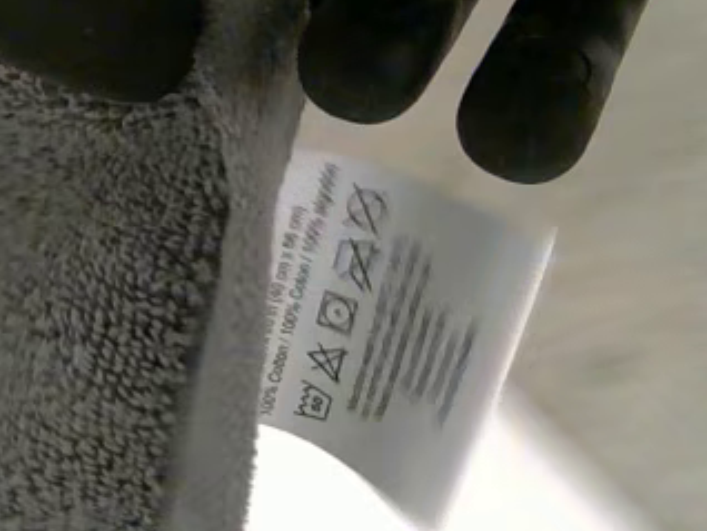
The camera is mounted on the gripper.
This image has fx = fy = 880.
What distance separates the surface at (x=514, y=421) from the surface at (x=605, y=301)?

Around 11.0 centimetres.

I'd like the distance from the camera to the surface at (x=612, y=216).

Around 65.1 centimetres.

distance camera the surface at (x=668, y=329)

Around 64.2 centimetres.

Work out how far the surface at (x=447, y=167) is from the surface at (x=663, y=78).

Around 16.8 centimetres.

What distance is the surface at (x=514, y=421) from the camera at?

Around 63.7 centimetres.

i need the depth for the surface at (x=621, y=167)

Around 64.6 centimetres.

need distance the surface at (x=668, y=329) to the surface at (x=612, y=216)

Around 8.6 centimetres.

